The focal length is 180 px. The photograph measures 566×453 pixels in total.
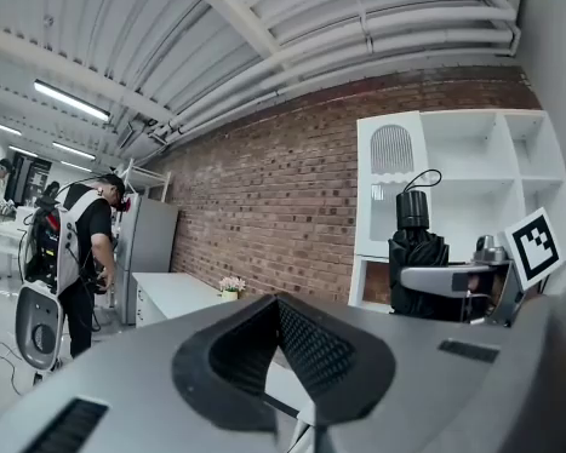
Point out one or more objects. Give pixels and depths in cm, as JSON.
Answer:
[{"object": "umbrella", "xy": [415, 245], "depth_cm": 20.5}]

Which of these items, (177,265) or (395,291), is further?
(177,265)

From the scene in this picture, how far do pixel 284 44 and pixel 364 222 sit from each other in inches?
61.41

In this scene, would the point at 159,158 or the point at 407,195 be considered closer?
the point at 407,195

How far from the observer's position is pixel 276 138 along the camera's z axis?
4.590 ft

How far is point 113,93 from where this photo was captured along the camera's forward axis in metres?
1.341

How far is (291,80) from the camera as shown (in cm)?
119.7

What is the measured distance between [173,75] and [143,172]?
1.310 metres

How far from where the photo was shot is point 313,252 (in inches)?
45.68

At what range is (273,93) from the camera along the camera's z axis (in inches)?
50.54

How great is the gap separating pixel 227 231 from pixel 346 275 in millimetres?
1045

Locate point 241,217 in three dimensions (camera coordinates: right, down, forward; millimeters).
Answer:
(-346, -73, 1512)

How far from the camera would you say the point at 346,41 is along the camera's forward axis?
87.8cm

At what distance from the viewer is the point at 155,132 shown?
2076 millimetres

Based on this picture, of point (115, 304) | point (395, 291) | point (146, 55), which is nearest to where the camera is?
point (395, 291)

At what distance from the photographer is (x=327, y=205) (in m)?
1.137

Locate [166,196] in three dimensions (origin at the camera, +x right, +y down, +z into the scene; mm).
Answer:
(-1724, -400, 2379)

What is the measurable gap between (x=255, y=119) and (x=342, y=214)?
1260 mm
